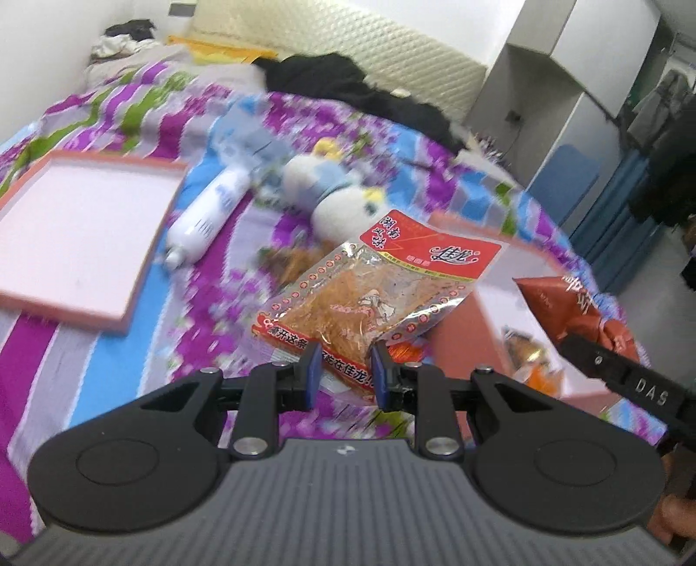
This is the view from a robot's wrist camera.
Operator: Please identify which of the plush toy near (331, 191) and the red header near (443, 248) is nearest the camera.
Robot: The red header is closest.
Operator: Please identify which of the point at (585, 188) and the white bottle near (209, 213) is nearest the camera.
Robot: The white bottle near (209, 213) is closest.
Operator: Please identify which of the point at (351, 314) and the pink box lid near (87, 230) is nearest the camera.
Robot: The point at (351, 314) is closest.
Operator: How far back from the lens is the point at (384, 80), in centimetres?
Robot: It's about 169.9 cm away.
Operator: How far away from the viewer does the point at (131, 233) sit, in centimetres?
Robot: Approximately 38.3 cm.
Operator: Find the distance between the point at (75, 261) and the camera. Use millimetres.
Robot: 310 mm or so.
